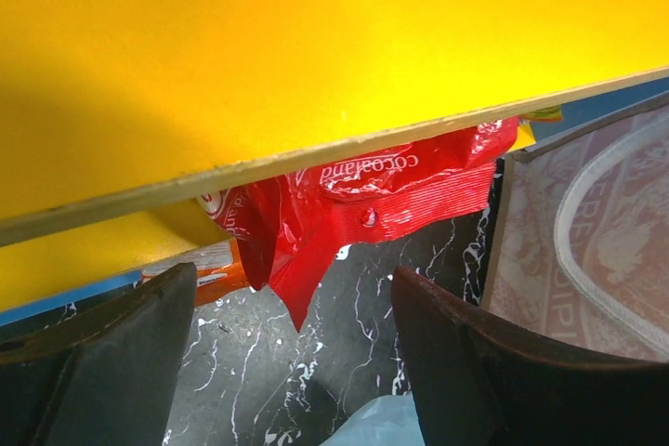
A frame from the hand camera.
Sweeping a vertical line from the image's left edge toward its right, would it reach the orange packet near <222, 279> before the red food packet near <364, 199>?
yes
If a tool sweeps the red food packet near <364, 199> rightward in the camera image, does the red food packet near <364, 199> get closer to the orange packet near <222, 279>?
no
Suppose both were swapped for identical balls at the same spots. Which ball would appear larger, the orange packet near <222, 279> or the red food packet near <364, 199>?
the red food packet
